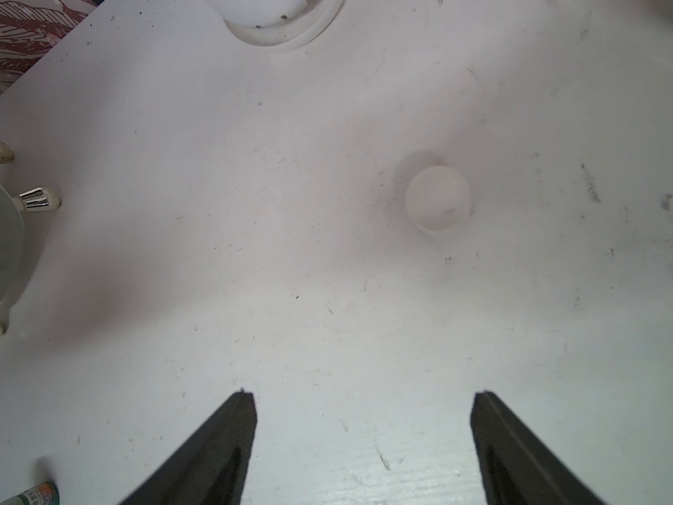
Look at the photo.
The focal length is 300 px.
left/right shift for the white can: Right: 4 centimeters
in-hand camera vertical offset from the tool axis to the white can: Up: 3 centimeters
